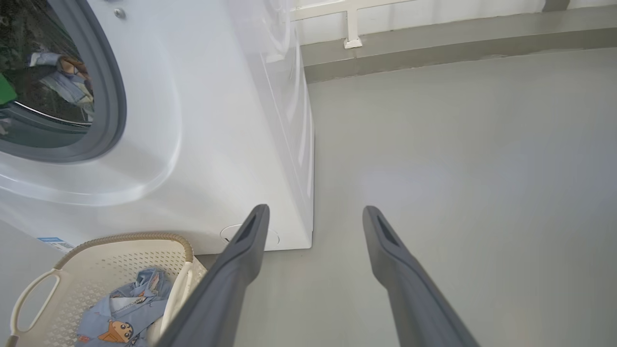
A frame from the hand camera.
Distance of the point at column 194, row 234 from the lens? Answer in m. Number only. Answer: 0.415
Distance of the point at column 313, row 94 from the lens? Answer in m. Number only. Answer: 0.842
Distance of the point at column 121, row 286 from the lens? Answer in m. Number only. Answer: 0.460
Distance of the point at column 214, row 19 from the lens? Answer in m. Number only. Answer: 0.168
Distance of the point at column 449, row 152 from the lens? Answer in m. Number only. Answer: 0.571
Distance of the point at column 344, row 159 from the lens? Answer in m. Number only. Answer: 0.613
